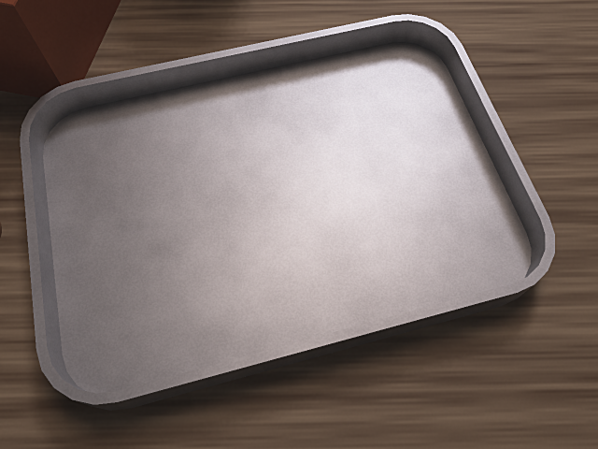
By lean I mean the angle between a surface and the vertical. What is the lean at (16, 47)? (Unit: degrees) 0
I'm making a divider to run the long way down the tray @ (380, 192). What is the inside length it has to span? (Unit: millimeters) 209
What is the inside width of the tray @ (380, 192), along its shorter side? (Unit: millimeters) 146
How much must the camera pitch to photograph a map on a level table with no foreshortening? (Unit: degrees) 24
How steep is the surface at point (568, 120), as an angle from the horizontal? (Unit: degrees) 0
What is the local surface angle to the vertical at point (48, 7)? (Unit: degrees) 0
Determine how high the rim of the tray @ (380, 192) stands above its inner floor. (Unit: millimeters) 16
